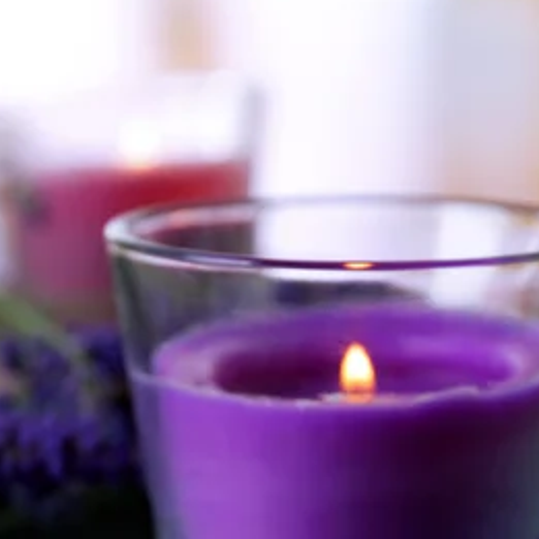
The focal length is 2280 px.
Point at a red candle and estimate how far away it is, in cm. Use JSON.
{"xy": [85, 213], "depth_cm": 62.0}
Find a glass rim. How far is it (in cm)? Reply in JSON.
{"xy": [224, 211], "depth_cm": 47.5}
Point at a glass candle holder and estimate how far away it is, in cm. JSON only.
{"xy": [345, 414], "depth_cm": 41.5}
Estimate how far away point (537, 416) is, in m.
0.430
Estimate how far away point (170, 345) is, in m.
0.443
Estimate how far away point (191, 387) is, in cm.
43.1
